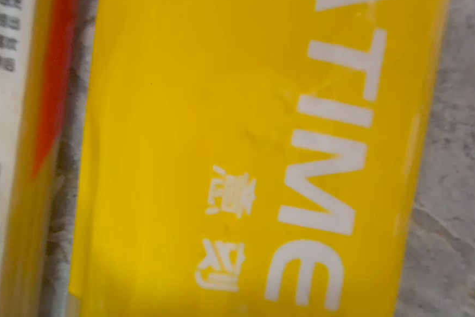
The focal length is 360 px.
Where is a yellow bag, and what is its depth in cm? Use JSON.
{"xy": [235, 116], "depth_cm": 7.2}
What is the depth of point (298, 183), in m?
0.07
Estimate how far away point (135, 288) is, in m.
0.07
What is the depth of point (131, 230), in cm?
7.4
